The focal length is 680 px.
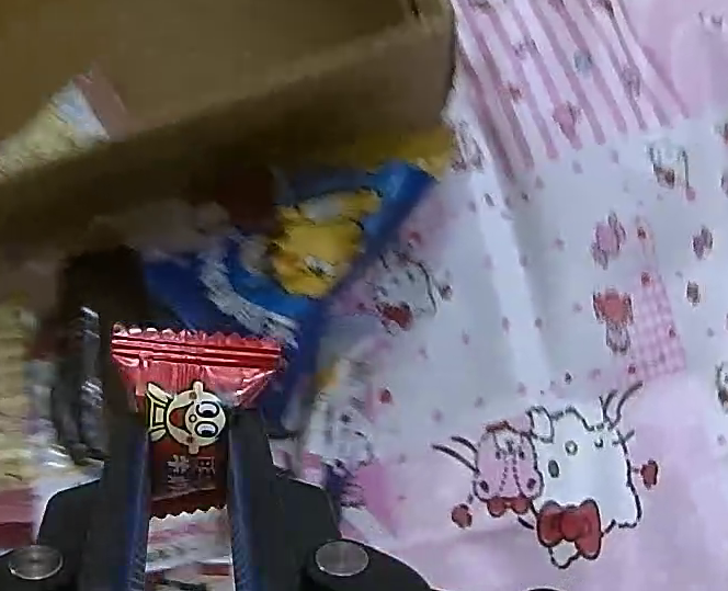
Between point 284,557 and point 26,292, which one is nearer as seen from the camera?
point 284,557

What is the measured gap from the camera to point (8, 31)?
0.29 metres

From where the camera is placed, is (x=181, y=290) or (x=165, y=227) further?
(x=165, y=227)

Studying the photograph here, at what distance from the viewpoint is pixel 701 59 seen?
240mm

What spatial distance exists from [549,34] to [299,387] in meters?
0.17

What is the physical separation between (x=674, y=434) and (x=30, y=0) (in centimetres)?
34.8

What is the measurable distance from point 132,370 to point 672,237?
19.4 centimetres

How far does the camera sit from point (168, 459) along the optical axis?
114mm

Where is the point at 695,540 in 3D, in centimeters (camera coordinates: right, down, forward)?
(11.7, 8.1, 20.0)

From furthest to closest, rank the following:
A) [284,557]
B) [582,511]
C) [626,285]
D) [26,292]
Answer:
1. [26,292]
2. [626,285]
3. [582,511]
4. [284,557]

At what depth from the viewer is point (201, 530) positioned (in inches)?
8.57

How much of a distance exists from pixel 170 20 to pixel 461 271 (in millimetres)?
173

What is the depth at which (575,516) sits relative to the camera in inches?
8.18

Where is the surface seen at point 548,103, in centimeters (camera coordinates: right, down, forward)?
(7.5, -7.2, 25.0)

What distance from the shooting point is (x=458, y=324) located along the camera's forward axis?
237 millimetres

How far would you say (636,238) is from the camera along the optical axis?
232 mm

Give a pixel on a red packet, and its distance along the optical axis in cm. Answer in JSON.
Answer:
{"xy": [194, 396], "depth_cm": 12.1}

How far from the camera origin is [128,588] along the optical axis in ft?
0.24
